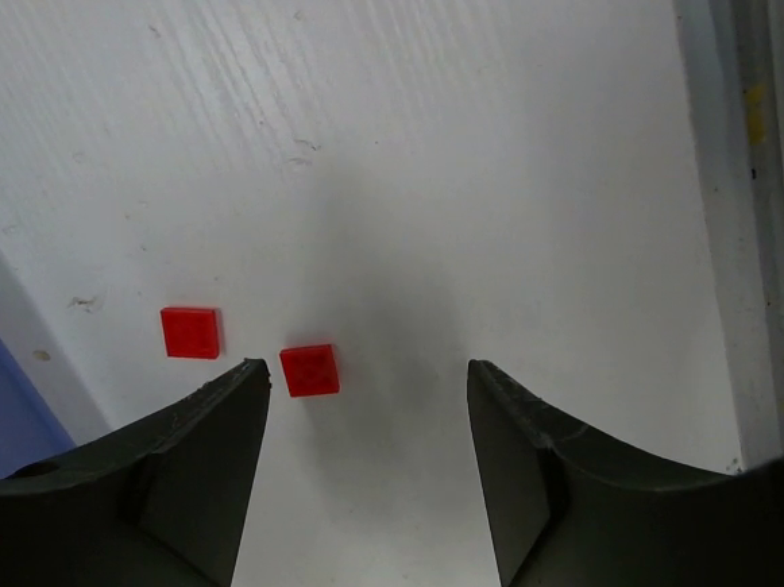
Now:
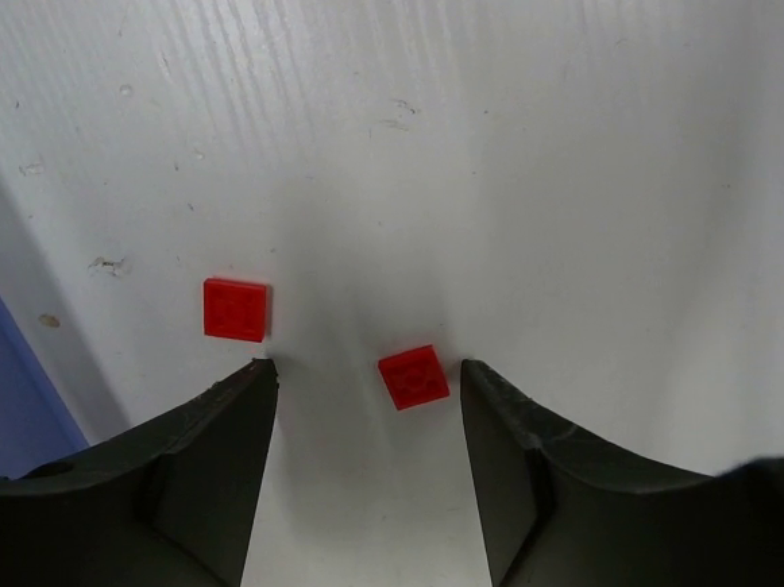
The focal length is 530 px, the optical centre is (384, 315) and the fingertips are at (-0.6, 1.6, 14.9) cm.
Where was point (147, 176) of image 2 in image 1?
[105, 226]
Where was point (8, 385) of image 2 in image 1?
[10, 412]
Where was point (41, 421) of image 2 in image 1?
[41, 441]
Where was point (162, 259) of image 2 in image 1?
[126, 295]
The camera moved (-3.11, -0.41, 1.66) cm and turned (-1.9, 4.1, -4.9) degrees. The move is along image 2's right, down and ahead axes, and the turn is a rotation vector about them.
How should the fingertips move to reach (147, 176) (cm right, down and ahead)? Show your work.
Match in image 1: (105, 226)
Lens distortion: small
Without the rotation = (105, 226) rotated by (1.9, -4.1, 4.9) degrees = (62, 177)
Parallax in x = 62 − 147 = -85 px
Pixels from centre = 62 − 384 = -322 px
Depth = (focal length × move right − pixels from centre × move ahead) ÷ parallax = (530 × (-3.11) − (-322) × 1.66) ÷ (-85) = (-1648.3 − (-534.52)) ÷ (-85) = -1113.78 ÷ (-85) = 13.1 cm
Right of the camera = (x − centre x) × depth ÷ focal length = (147 − 384) × 13.1 ÷ 530 = -5.9 cm
Down from the camera = (y − centre y) × depth ÷ focal length = (176 − 315) × 13.1 ÷ 530 = -3.4 cm
From the fingertips = (right, down, depth) − fingertips = (-5.9, -3.4, 13.1) − (-0.6, 1.6, 14.9) = (-5.3, -5.0, -1.8) cm
Between the fingers? no
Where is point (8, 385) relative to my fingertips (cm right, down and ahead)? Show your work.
Match in image 1: (10, 412)
Lens distortion: small
Without the rotation = (10, 412) rotated by (1.9, -4.1, 4.9) degrees = (-55, 363)
Parallax in x = -55 − 8 = -63 px
Pixels from centre = -55 − 384 = -439 px
Depth = (focal length × move right − pixels from centre × move ahead) ÷ parallax = (530 × (-3.11) − (-439) × 1.66) ÷ (-63) = (-1648.3 − (-728.74)) ÷ (-63) = -919.56 ÷ (-63) = 14.6 cm
Right of the camera ≈ -10.5 cm
Down from the camera ≈ 2.0 cm
From the fingertips = (right, down, depth) − fingertips = (-10.5, 2.0, 14.6) − (-0.6, 1.6, 14.9) = (-9.9, 0.4, -0.3) cm
Between the fingers? no
